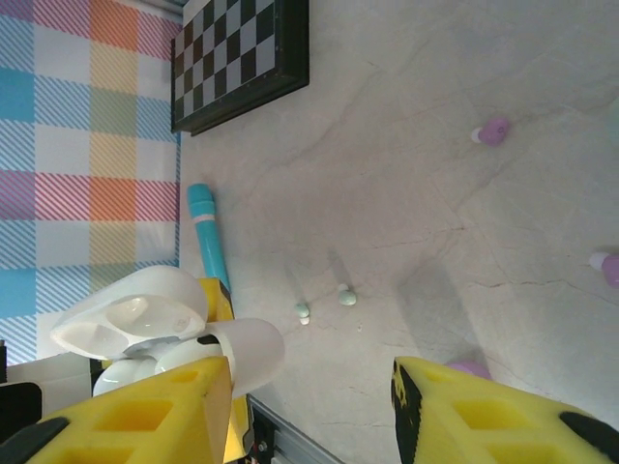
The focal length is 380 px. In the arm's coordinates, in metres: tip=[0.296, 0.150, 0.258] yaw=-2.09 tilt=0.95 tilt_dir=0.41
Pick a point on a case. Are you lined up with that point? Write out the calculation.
Case: at (247, 353)
Going straight down, the gripper lands at: (583, 293)
Error right in the image: about -0.018 m
Error up in the image: about 0.003 m
Image right, in the arm's axes = (cos(yaw), sin(yaw)) = (cos(-2.09), sin(-2.09)) = (-0.496, -0.868)
Image up, in the arm's axes = (-sin(yaw), cos(yaw)) = (0.868, -0.496)
Move = error right * image right + error up * image up = -0.018 * (-0.496, -0.868) + 0.003 * (0.868, -0.496) = (0.012, 0.014) m
Goal = tip + move = (0.296, 0.150) + (0.012, 0.014) = (0.308, 0.164) m
Distance to move = sqrt(0.012^2 + 0.014^2) = 0.018 m
Lined up (within 0.02 m)? 0.018 < 0.02, so yes
